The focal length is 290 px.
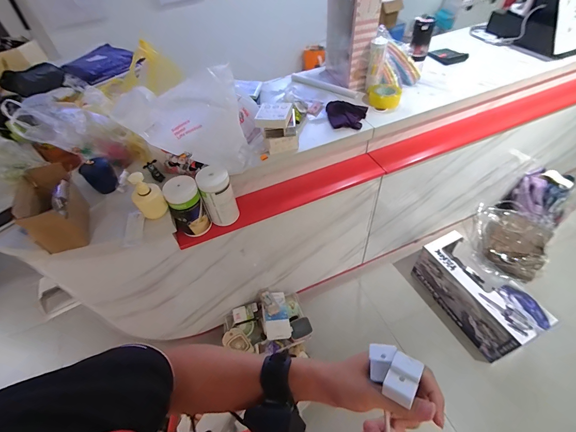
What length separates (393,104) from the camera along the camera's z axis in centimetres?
119.9

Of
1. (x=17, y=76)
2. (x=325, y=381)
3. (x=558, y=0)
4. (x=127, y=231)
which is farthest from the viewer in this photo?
(x=558, y=0)

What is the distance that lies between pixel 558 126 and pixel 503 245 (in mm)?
738

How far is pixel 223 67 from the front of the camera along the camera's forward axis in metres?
0.78

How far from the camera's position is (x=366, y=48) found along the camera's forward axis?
1.18 metres

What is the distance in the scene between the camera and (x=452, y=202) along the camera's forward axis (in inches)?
65.28

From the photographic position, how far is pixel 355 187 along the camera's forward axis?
1115mm

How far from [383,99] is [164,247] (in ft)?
3.35

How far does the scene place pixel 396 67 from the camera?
1.29 m

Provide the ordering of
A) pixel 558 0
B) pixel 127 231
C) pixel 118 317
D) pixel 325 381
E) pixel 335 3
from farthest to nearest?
pixel 558 0 > pixel 335 3 > pixel 118 317 > pixel 127 231 > pixel 325 381

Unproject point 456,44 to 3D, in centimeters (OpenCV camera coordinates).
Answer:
(94.0, -95.6, 163.3)

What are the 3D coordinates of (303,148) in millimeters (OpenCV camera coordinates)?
(54, -238, 1022)

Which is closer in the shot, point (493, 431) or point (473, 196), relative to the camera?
point (493, 431)

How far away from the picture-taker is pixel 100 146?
831 mm

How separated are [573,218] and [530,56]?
1113mm

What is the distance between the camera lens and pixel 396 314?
1.56 m

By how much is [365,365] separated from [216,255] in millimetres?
787

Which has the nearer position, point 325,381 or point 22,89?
point 325,381

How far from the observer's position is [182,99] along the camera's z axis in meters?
0.74

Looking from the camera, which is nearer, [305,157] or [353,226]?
[305,157]

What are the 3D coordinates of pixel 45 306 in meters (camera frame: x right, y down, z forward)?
(-1.260, 0.470, 1.516)

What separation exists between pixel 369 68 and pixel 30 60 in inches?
50.49

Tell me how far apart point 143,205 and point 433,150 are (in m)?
1.16
